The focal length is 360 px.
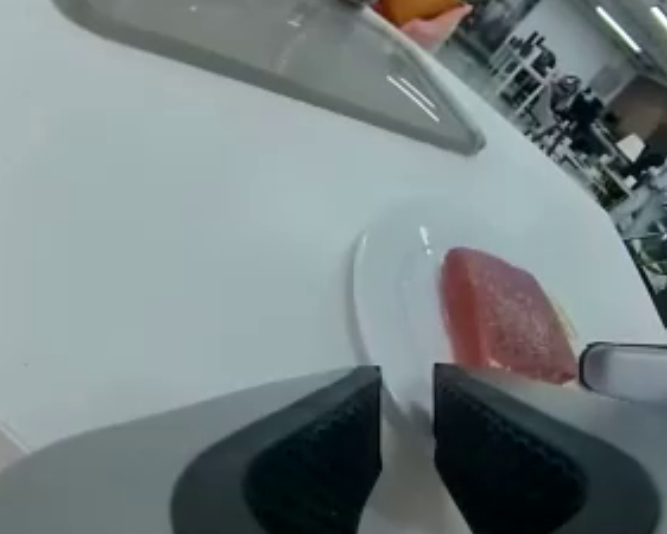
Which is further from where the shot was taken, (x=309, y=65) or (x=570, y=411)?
(x=309, y=65)

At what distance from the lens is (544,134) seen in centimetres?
256.7

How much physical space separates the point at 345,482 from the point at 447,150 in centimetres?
26.0

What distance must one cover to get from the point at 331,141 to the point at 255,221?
85 mm

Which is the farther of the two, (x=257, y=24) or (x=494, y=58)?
(x=494, y=58)

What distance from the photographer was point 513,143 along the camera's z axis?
437 mm

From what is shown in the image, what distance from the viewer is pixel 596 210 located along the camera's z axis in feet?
1.678

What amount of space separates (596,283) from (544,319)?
0.700ft

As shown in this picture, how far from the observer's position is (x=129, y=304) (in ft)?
0.331

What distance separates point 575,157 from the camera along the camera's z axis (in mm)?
3067

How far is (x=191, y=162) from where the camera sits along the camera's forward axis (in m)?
0.138

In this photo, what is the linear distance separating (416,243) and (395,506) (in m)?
0.118

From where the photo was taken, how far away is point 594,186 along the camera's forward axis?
3.000 m

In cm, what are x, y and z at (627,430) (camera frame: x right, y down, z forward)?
(5.9, 3.8, 5.9)

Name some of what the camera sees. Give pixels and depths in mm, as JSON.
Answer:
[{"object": "meat", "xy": [502, 312], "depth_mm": 147}]

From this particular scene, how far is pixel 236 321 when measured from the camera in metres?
0.116

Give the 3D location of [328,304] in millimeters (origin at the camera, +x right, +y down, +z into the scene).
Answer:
(-2, 14, 137)

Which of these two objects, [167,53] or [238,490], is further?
[167,53]
